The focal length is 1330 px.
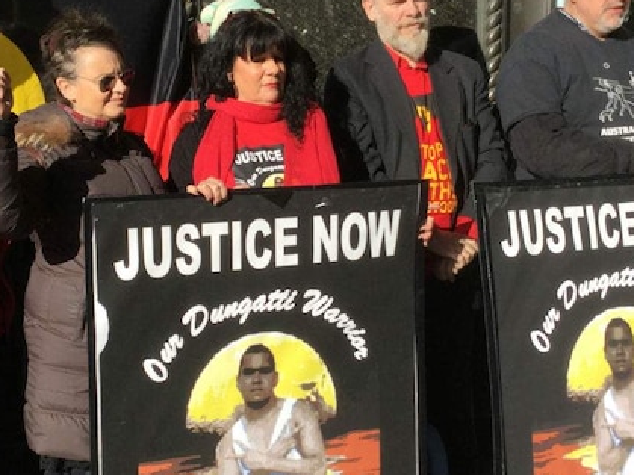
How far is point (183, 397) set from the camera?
11.6 feet

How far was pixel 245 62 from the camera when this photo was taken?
3.95m

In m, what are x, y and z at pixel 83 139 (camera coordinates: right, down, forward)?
(-0.63, -0.26, 3.57)

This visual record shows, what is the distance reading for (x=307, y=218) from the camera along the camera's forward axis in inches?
144

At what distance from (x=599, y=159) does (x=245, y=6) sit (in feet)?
4.39

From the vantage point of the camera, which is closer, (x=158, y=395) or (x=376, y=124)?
(x=158, y=395)

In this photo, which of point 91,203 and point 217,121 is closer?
point 91,203

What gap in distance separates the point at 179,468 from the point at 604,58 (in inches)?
77.2

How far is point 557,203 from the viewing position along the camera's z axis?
3.83 m

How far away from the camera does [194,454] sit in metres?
3.58

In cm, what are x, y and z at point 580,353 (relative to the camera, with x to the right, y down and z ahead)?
(77, 34, 386)

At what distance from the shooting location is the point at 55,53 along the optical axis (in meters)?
3.58

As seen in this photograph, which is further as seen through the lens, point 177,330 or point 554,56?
point 554,56

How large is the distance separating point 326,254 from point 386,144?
0.77 metres

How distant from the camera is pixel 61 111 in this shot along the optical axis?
11.7 feet

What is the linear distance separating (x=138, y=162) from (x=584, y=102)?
4.97 feet

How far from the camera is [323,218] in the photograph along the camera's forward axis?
367cm

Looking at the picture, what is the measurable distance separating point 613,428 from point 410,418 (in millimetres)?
607

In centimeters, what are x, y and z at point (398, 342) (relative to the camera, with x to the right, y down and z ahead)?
(24, 30, 383)

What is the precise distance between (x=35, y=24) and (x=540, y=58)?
171 centimetres

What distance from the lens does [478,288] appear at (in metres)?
4.61
